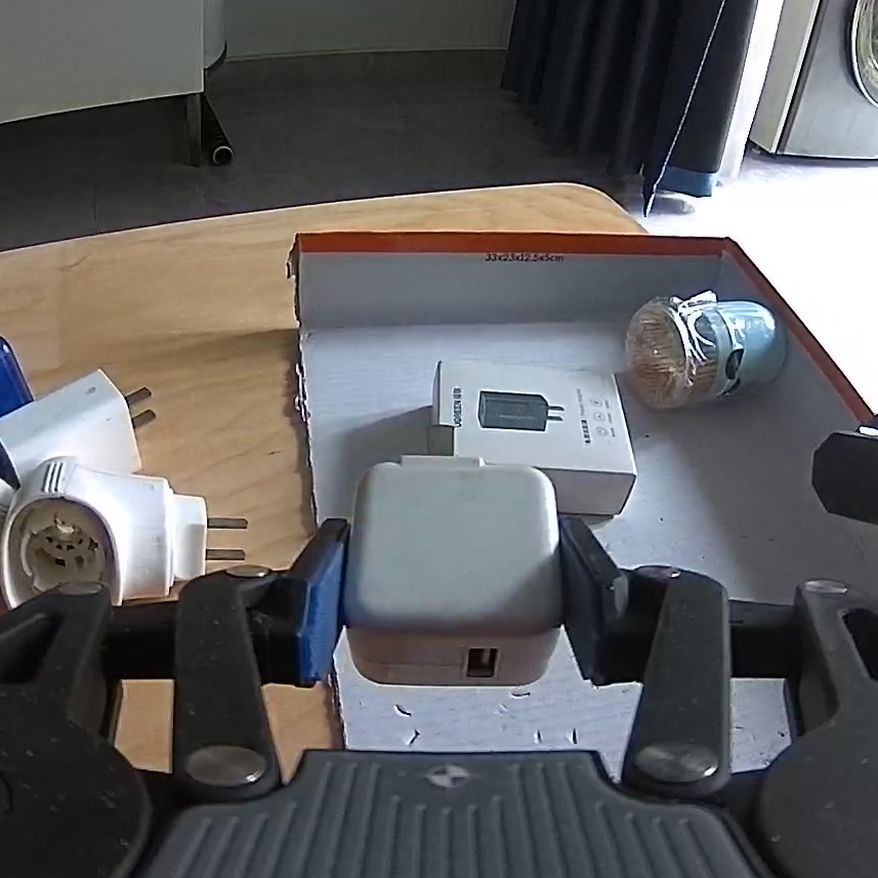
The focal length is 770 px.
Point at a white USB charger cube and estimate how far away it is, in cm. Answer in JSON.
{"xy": [454, 571], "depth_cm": 12.9}
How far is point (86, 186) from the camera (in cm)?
120.1
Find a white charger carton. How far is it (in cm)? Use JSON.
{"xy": [531, 427], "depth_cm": 29.2}
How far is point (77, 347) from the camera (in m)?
0.339
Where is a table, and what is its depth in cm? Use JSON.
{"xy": [131, 299], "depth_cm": 37.3}
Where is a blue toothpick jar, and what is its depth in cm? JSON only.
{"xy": [705, 350], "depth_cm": 32.1}
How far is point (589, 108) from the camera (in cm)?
138.9
